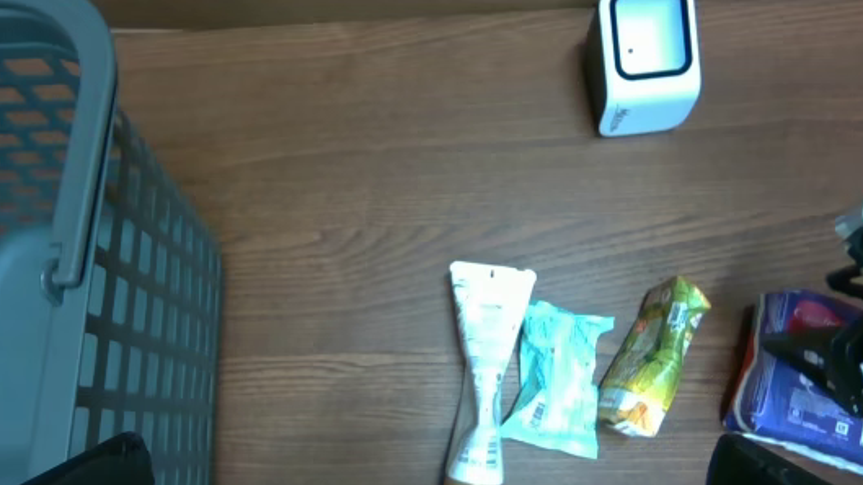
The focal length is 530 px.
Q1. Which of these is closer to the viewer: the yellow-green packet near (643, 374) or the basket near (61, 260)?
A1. the basket

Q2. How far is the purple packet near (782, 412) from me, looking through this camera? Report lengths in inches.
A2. about 16 inches

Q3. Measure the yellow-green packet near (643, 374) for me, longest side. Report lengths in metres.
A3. about 0.14 metres

